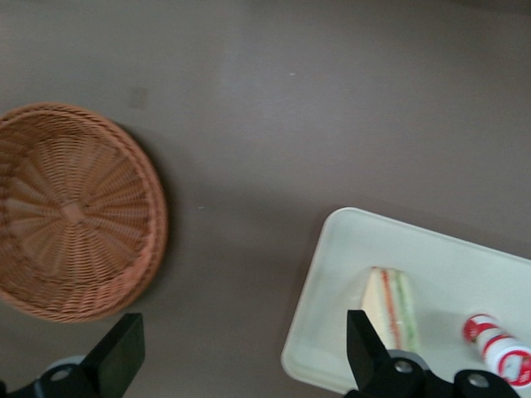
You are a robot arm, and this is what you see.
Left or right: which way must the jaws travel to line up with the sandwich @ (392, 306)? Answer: right
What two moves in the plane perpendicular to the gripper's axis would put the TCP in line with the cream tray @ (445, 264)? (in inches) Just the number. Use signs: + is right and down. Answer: (10.1, 4.0)
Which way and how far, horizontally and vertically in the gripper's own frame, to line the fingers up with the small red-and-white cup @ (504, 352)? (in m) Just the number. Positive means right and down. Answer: (0.286, 0.172)
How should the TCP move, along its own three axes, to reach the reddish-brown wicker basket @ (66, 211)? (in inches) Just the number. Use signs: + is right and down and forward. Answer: (-10.9, 1.3, 13.0)
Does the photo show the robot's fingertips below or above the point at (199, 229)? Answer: below
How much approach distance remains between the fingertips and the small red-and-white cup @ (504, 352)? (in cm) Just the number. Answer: 20.6
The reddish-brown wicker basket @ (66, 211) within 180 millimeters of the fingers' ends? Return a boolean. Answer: false
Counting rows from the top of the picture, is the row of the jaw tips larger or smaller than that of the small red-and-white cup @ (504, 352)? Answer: smaller
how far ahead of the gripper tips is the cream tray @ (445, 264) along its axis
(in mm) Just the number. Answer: 295
